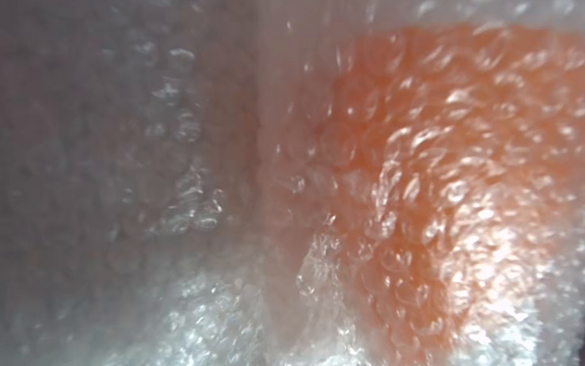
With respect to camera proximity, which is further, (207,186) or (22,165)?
(207,186)

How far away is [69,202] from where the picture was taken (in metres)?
0.09

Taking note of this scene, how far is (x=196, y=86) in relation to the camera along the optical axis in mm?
103

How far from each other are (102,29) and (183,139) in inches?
1.24

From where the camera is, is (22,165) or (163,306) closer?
(22,165)

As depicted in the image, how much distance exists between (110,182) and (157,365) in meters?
0.06

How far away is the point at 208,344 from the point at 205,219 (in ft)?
0.15

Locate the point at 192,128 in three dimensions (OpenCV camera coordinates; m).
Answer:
(-0.031, -0.015, 0.105)

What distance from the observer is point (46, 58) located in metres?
0.09

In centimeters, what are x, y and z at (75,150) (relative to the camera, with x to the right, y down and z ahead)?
(-5.7, -0.7, 9.1)

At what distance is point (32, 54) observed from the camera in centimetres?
8.4

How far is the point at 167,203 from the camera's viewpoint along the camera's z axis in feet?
0.34

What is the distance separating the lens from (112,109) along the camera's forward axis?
9.3 cm

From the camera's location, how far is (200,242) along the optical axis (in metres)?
0.11

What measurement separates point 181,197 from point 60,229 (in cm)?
3.2

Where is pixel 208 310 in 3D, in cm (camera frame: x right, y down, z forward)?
(-3.0, 4.4, 11.7)

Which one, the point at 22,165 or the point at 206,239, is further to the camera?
the point at 206,239

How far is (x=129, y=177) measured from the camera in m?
0.10

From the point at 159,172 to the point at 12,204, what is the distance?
3.5 centimetres

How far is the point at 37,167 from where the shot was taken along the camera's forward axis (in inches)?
3.46

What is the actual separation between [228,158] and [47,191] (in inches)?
1.94
